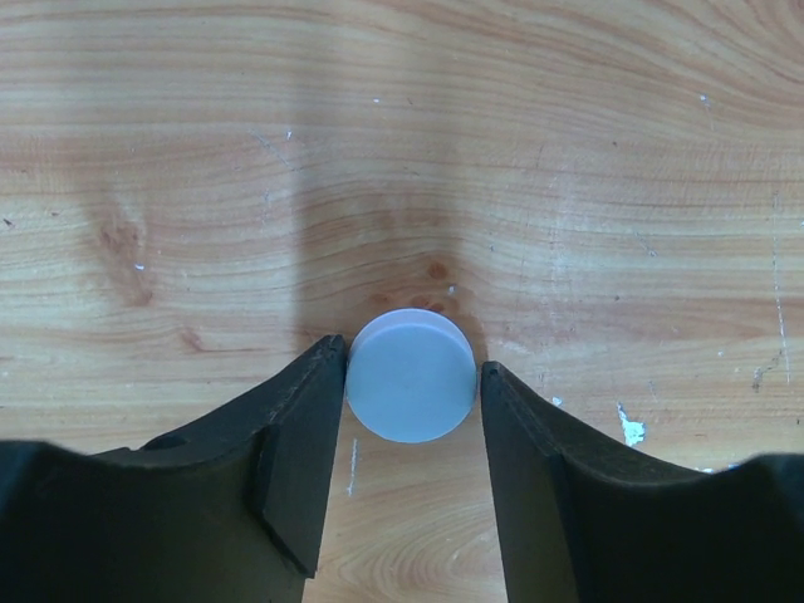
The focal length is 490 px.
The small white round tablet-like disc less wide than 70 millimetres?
yes
